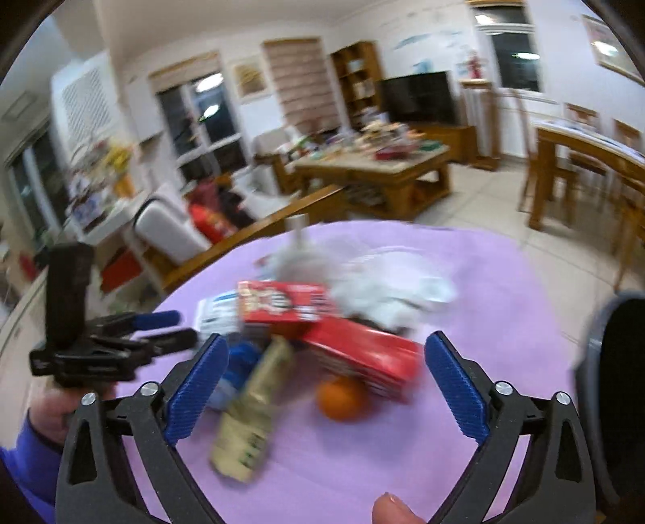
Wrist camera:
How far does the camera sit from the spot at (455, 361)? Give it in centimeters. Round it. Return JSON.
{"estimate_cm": 8}
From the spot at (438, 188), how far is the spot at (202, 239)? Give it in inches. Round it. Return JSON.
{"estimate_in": 75}
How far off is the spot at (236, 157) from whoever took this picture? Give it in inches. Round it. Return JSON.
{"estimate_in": 126}
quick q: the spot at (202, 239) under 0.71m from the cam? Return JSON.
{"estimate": false}
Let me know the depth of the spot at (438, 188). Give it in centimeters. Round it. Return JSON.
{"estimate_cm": 196}
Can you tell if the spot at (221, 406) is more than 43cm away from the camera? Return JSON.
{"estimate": false}
